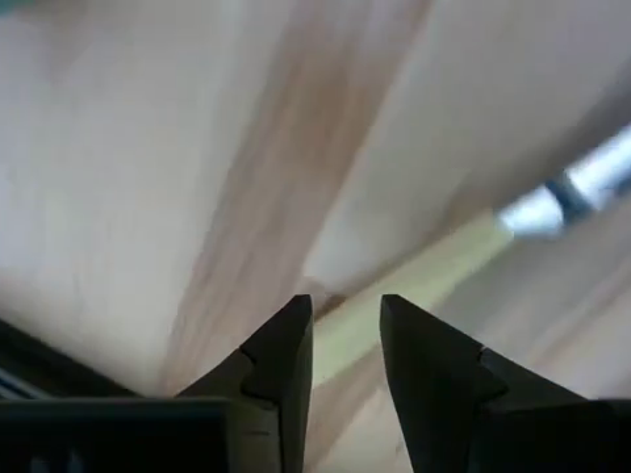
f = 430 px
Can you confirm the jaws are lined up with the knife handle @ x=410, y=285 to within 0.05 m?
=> yep
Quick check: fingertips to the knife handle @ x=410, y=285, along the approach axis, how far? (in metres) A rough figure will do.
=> 0.02 m
